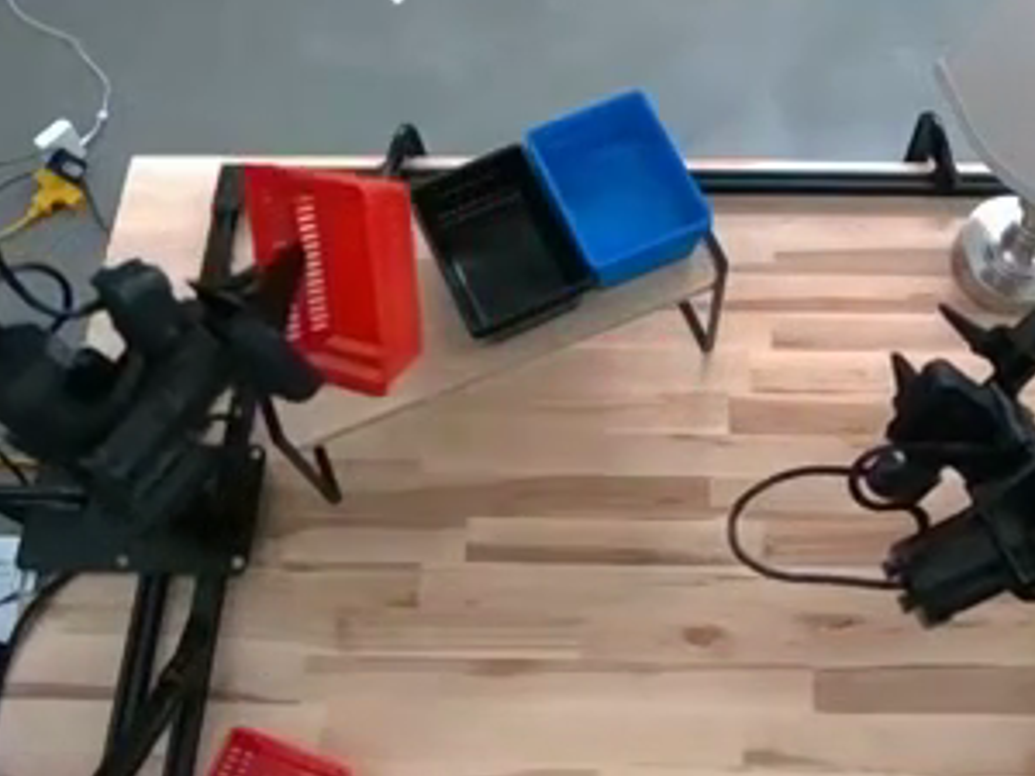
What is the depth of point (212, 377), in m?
0.743
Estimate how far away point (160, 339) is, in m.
0.713
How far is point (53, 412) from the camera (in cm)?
66.7
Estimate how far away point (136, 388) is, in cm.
72.4
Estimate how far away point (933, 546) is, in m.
0.684
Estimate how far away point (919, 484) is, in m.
0.785
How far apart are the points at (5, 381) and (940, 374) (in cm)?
56.8
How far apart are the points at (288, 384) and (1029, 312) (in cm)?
48.7
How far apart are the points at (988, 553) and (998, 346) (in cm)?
15.1
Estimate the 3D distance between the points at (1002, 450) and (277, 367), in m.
0.470
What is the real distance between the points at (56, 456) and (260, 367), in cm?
17.9
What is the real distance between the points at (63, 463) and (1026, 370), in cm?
66.2
